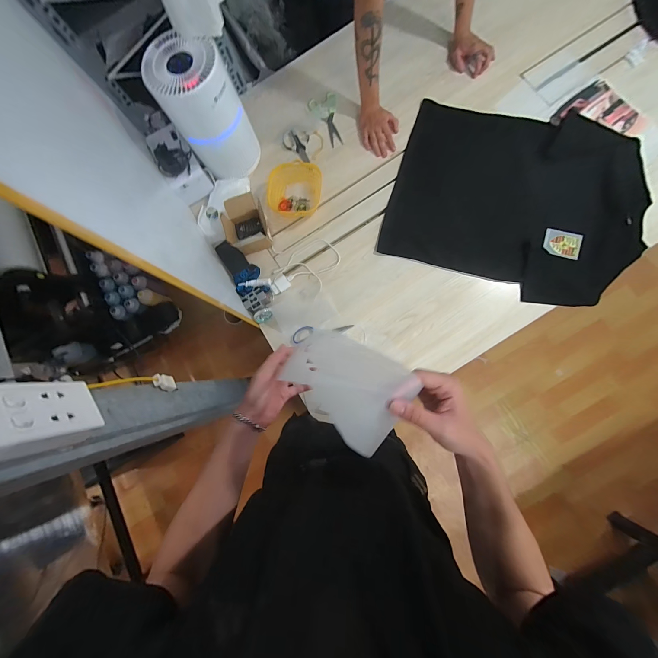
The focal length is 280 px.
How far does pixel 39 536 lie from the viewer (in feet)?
2.552

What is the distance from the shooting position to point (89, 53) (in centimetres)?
76.3

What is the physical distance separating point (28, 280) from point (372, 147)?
4.594 feet

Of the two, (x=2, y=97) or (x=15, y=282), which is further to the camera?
(x=15, y=282)

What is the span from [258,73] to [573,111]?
115.1 centimetres

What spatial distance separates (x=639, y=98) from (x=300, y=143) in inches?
44.76

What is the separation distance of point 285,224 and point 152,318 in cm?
125.8

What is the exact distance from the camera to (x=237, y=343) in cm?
156.1

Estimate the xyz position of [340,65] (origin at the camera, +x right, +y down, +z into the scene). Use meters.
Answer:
(0.041, -0.912, 0.957)

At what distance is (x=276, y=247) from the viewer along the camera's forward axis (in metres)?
0.910

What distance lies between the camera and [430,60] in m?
1.009

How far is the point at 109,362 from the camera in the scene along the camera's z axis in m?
1.543

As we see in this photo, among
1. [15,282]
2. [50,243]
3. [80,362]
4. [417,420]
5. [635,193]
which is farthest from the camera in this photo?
[80,362]

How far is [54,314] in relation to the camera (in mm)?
1248

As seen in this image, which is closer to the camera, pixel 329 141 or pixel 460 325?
pixel 460 325

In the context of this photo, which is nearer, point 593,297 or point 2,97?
point 2,97

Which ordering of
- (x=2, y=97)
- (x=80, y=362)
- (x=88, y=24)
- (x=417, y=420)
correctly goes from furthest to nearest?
(x=80, y=362)
(x=88, y=24)
(x=2, y=97)
(x=417, y=420)

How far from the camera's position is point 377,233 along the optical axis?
886 millimetres

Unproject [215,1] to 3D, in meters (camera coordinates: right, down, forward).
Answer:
(-0.265, -0.770, 0.649)

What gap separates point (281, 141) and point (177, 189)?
393mm

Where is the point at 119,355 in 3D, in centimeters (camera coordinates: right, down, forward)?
(-120.2, 15.3, 159.1)

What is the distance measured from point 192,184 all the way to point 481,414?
179.5 centimetres

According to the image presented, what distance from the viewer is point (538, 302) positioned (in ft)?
2.657
